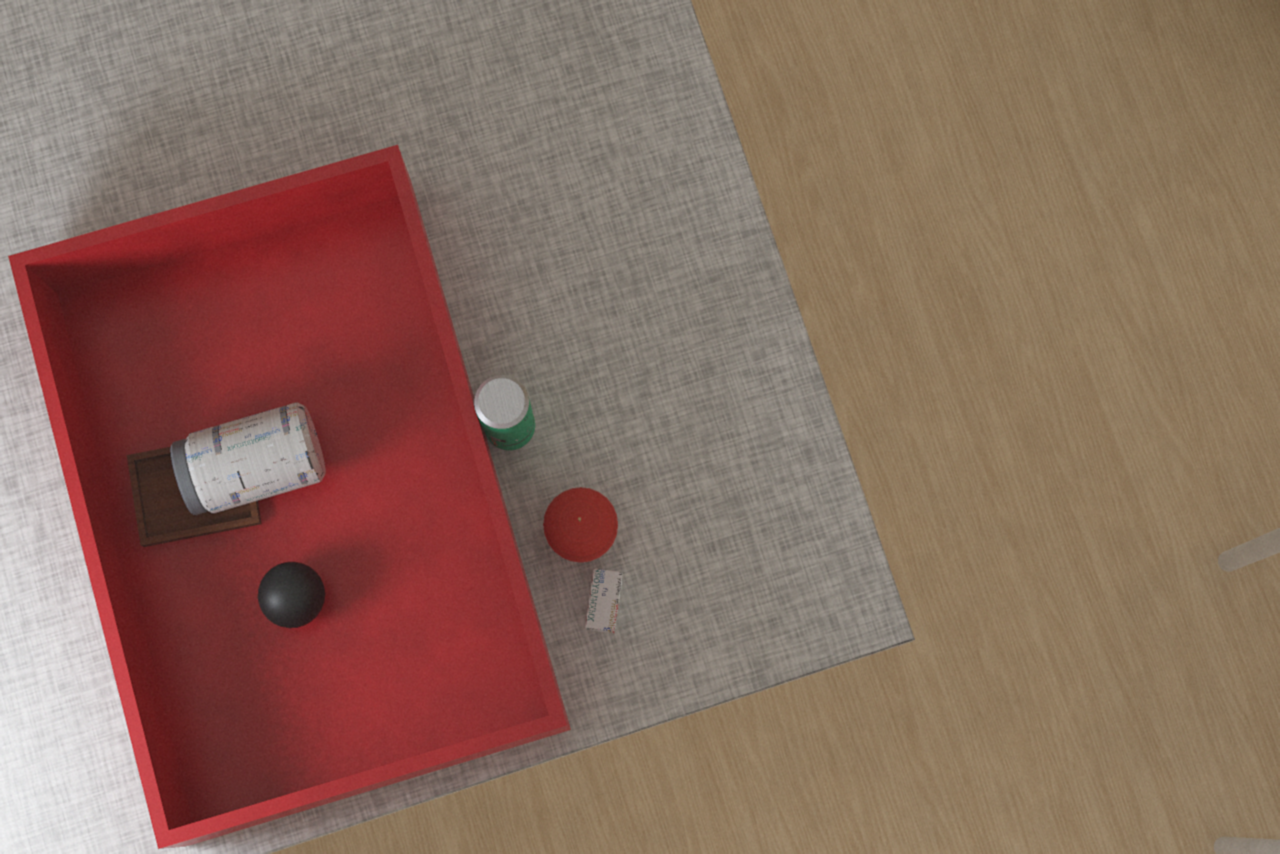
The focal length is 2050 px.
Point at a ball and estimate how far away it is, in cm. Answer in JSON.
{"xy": [291, 594], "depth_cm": 202.1}
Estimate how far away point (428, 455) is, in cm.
211.3
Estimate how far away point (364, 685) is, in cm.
207.1
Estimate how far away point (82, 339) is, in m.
2.135
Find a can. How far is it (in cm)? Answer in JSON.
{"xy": [505, 412], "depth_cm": 198.8}
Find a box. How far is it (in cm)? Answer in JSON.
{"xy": [604, 600], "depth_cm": 206.6}
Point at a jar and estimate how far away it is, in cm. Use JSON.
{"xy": [248, 459], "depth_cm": 202.6}
